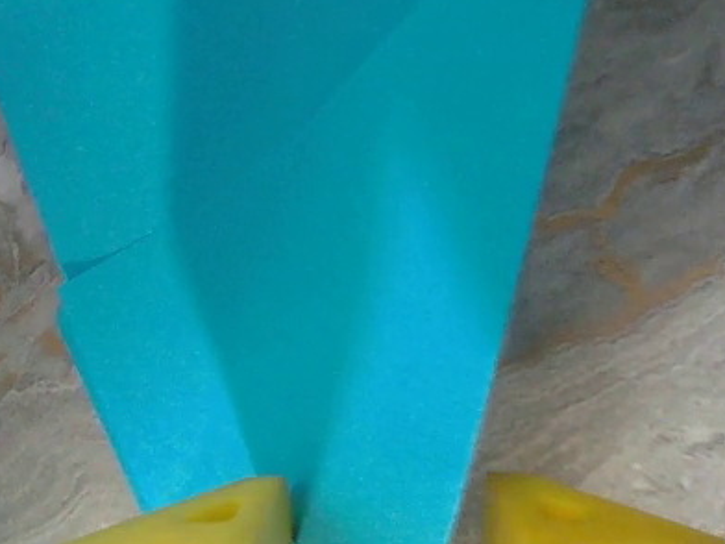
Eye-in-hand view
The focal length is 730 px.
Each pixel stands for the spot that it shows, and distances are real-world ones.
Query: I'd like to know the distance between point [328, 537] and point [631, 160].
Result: 0.07 meters or so.
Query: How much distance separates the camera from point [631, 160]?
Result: I'd say 0.10 meters.
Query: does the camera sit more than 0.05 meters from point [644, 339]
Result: Yes
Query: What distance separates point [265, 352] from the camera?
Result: That's 0.10 meters.
